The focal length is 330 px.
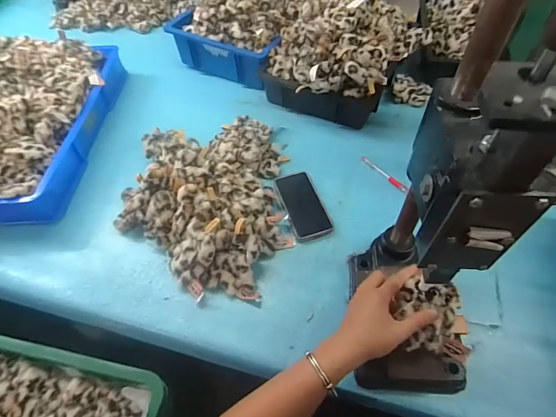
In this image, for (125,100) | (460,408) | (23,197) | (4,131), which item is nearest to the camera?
(460,408)

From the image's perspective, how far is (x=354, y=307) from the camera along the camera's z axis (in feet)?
1.47

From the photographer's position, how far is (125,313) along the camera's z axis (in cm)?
58.5

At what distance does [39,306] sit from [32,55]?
0.62 m

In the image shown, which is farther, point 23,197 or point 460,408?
point 23,197

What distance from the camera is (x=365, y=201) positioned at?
689 mm

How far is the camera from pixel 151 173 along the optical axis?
0.67 metres

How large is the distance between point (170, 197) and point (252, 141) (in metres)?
0.21

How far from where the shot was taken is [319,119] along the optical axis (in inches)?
33.91

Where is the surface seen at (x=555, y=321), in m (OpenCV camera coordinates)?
(0.435, 0.178, 0.492)

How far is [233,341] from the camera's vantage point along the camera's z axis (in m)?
0.55

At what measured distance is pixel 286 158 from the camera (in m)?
0.78

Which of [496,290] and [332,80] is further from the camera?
[332,80]

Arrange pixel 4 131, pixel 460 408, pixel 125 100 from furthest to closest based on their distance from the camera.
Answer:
pixel 125 100 → pixel 4 131 → pixel 460 408

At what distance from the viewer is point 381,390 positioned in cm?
47.9

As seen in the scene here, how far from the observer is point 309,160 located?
0.78 metres

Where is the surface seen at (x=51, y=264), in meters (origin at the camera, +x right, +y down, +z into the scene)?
(-0.408, 0.102, 0.639)

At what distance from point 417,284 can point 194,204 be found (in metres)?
0.42

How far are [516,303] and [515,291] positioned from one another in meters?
0.02

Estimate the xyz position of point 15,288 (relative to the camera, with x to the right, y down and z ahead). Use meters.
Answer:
(-0.464, 0.142, 0.632)

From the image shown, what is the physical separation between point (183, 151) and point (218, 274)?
27.8 cm

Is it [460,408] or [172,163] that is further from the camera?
[172,163]

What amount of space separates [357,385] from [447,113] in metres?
0.40
